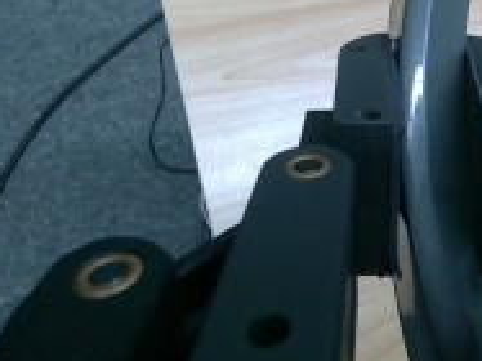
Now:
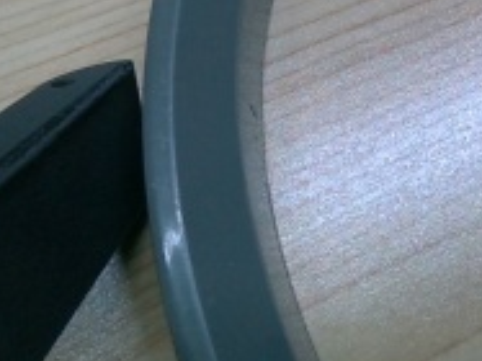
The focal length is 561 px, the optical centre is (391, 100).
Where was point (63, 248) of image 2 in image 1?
on the gripper
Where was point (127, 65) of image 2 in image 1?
on the gripper
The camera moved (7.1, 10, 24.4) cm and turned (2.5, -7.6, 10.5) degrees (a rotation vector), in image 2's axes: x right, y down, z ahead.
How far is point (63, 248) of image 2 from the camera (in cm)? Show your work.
In image 1: it moves with the camera, so can't triangulate
Estimated depth: about 6.6 cm
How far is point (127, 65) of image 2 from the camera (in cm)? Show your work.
In image 1: it moves with the camera, so can't triangulate
Estimated depth: about 8.0 cm
